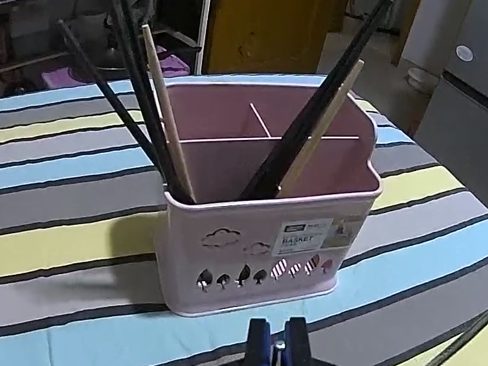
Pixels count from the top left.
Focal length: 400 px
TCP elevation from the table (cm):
14
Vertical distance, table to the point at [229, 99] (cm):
12
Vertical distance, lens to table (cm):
26
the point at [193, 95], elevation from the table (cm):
12
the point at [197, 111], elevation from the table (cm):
11
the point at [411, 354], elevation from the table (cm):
0
